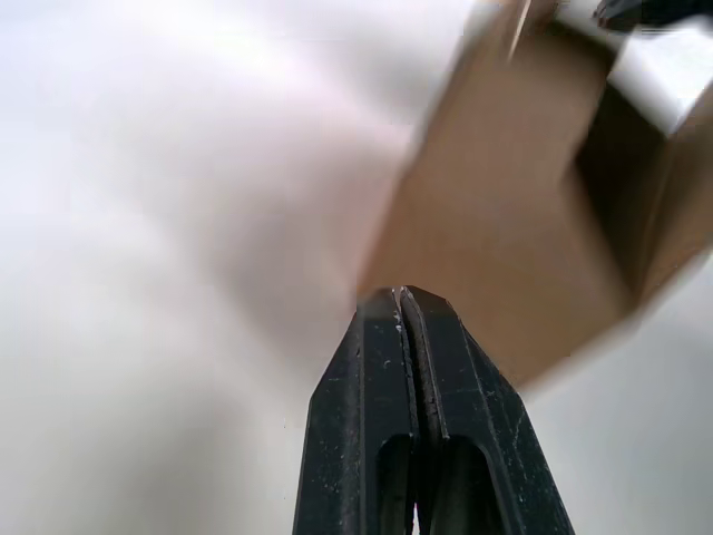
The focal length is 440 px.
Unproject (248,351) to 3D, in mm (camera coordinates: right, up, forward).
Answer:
(-32, -26, 131)

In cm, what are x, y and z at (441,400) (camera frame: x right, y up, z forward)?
(1.1, -1.8, 6.0)

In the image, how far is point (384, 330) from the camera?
71 mm

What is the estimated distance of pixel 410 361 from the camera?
0.222 feet

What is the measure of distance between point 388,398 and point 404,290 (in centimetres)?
2.5

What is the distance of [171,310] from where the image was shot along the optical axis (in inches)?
5.20

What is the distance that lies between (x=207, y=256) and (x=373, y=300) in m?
0.085

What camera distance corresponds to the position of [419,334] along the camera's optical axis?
2.76 inches

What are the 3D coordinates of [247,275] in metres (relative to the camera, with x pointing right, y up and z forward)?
(-0.036, -0.003, 0.145)

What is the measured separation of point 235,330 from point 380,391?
83mm

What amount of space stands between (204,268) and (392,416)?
102 mm

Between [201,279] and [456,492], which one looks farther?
[201,279]

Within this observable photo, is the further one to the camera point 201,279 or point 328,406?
point 201,279

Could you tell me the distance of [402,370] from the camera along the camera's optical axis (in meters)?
0.065

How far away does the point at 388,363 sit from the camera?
0.066m

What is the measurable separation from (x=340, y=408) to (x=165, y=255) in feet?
0.332

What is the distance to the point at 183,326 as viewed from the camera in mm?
130

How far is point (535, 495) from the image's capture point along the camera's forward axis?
53 mm

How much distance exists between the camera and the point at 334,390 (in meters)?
0.064
